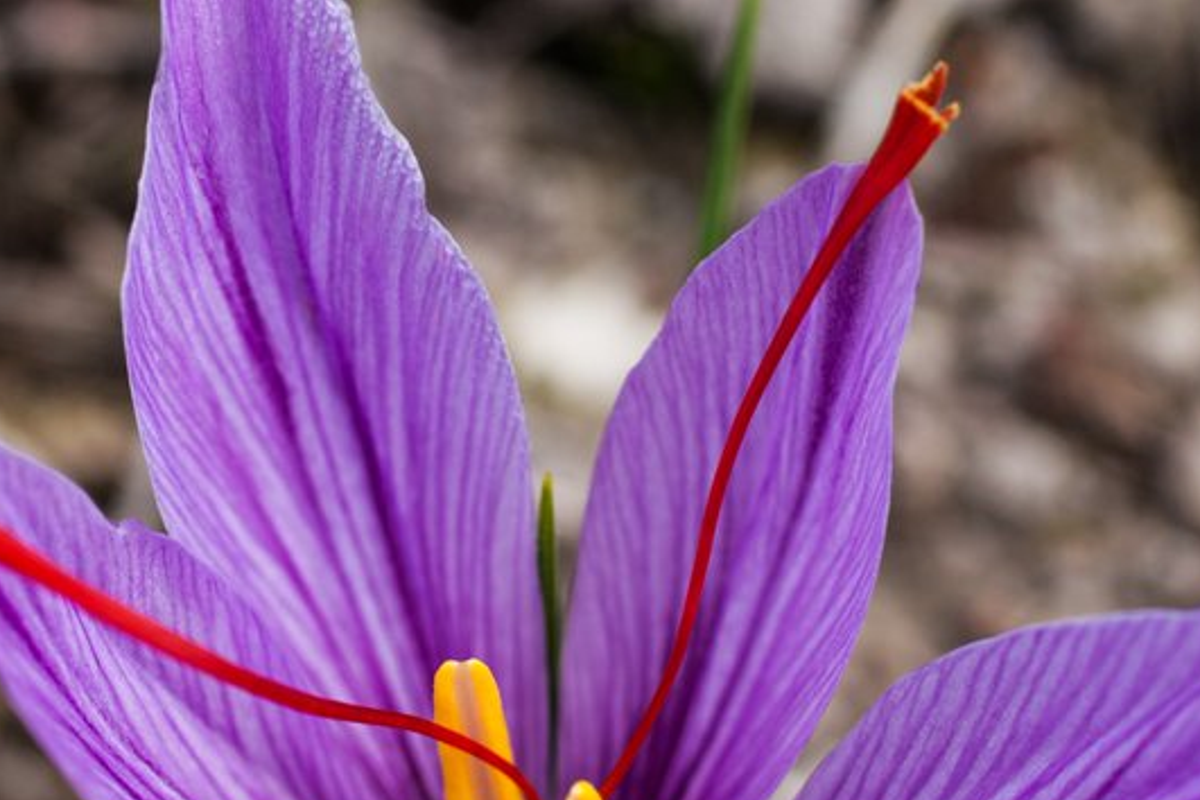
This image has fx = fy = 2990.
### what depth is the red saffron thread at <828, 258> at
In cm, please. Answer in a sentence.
The distance between the lens and the red saffron thread at <828, 258> is 10.0 cm.

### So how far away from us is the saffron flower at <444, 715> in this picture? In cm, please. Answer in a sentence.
In camera coordinates, the saffron flower at <444, 715> has a depth of 10.7 cm.

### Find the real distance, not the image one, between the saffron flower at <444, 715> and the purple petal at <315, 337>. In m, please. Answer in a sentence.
The purple petal at <315, 337> lies at a distance from the saffron flower at <444, 715> of about 0.015 m.

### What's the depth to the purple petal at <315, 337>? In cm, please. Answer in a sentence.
From the lens, the purple petal at <315, 337> is about 10.9 cm away.

